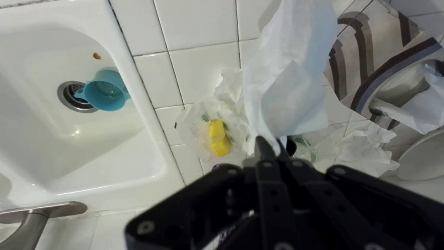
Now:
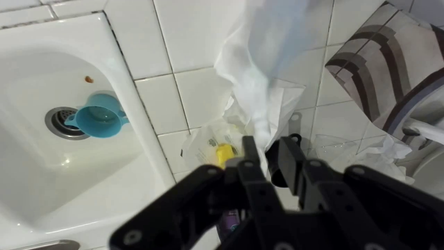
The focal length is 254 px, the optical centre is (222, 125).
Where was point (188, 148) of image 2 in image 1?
[183, 122]
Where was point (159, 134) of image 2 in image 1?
[156, 108]
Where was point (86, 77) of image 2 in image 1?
[94, 53]
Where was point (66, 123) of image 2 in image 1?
[75, 95]
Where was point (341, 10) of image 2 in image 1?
out of view
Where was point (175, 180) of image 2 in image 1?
[172, 153]
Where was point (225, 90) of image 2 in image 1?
[216, 68]
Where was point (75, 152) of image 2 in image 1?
[85, 124]
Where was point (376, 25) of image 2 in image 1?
[355, 12]
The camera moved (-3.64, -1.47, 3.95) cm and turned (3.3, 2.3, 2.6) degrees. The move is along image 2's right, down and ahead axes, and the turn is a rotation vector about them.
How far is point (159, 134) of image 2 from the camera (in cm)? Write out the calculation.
In image 1: (156, 108)
Lens distortion: small
Corrected for the turn = (156, 108) rotated by (-3.3, -2.3, -2.6) degrees = (145, 126)
Shift in x = 145 - 159 = -14 px
Pixels from centre = 145 - 222 = -77 px
Depth = (focal length × move right - pixels from centre × move ahead) / shift = (254 × (-3.64) - (-77) × 3.95) / (-14) = (-924.56 - (-304.15)) / (-14) = -620.41 / (-14) = 44.3 cm
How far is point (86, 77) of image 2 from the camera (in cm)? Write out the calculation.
In image 1: (94, 53)
Lens distortion: small
Corrected for the turn = (94, 53) rotated by (-3.3, -2.3, -2.6) degrees = (80, 73)
Shift in x = 80 - 86 = -6 px, too small to triangulate
Estimated depth ≈ 56.1 cm
